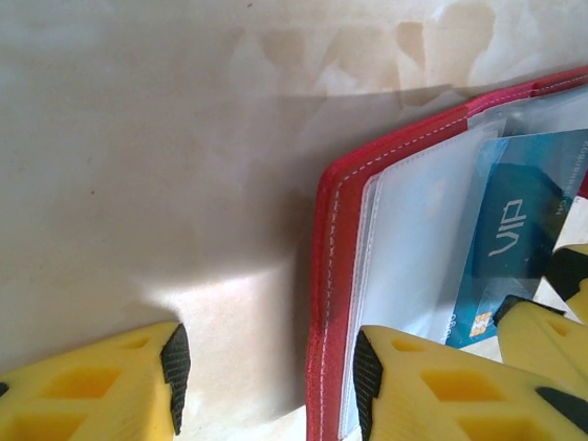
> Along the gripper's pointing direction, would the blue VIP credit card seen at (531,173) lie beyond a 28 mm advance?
yes
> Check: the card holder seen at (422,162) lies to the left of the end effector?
no
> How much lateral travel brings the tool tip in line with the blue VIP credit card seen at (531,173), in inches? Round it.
Close to 3 in right.
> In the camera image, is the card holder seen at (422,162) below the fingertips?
No.
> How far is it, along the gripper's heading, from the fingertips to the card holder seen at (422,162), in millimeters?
26 mm in the pointing direction.
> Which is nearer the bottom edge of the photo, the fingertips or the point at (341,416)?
The point at (341,416) is nearer the bottom of the photo than the fingertips.
